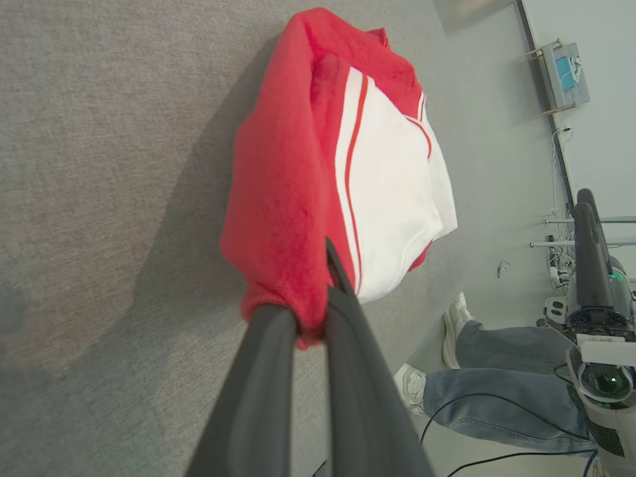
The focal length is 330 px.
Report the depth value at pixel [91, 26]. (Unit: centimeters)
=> 12.2 centimeters, roughly.
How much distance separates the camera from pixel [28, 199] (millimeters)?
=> Somewhere near 103 millimeters.
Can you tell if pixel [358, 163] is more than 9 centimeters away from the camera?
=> Yes
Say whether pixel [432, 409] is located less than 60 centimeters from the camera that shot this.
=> No
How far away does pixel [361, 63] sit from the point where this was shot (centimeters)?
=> I'd say 20.6 centimeters.
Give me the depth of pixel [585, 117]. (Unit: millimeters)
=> About 2779 millimeters from the camera.
